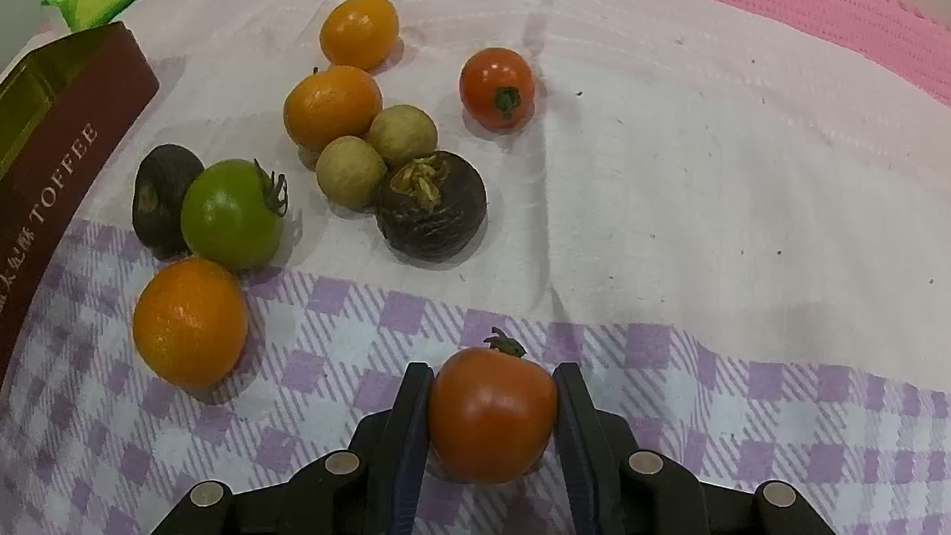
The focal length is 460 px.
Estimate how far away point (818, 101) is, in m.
0.192
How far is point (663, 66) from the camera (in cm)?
19.6
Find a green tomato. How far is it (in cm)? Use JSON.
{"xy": [234, 207], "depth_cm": 12.7}
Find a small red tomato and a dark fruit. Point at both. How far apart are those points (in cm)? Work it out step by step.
Small red tomato: at (497, 90), depth ≈ 15.7 cm
Dark fruit: at (164, 177), depth ≈ 13.8 cm
Offset across the image ≈ 12.8 cm
Depth offset = 15.7 - 13.8 = 1.9 cm
Straight-line distance = √(offset across the image² + depth offset²) = √(12.8² + 1.9²) = 12.9 cm
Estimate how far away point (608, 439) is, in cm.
8.7
